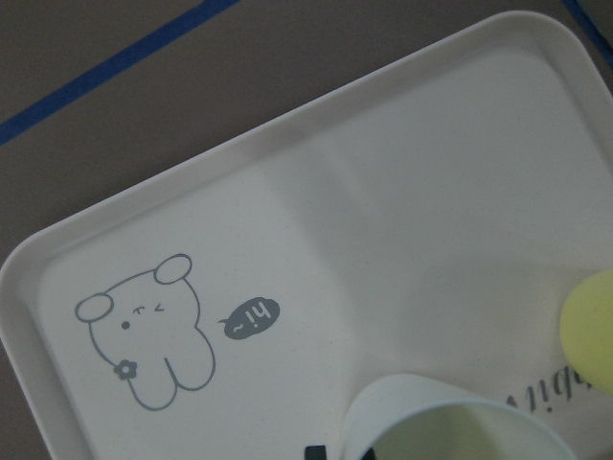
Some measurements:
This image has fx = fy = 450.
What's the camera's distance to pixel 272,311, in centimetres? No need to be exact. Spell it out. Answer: twenty-one centimetres
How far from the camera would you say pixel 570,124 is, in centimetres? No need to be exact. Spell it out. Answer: twenty-three centimetres
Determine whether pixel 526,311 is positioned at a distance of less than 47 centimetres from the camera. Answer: yes
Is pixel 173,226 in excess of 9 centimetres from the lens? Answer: yes
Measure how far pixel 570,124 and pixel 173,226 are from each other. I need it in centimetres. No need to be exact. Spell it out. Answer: twenty-one centimetres
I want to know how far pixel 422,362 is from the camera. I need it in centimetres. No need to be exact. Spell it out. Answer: twenty-one centimetres
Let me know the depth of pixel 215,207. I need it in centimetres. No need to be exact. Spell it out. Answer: twenty-two centimetres
